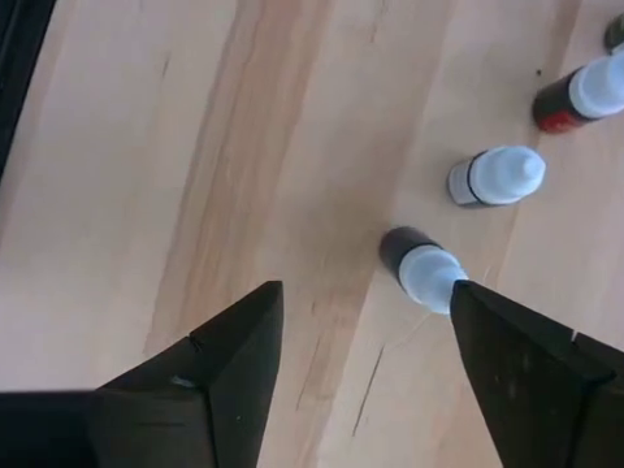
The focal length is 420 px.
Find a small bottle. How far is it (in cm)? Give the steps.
Position in the image: (612, 82)
Edges: (586, 65), (611, 115)
Span in pixels = √((611 − 586)² + (115 − 65)²) = 56 px
True span ≈ 1.7 cm
Distance = focal length × true span / span in pixels = 420 × 1.7 / 56 = 12.8 cm
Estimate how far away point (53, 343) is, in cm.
15.5
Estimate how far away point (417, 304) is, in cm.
15.9
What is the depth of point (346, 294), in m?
0.16
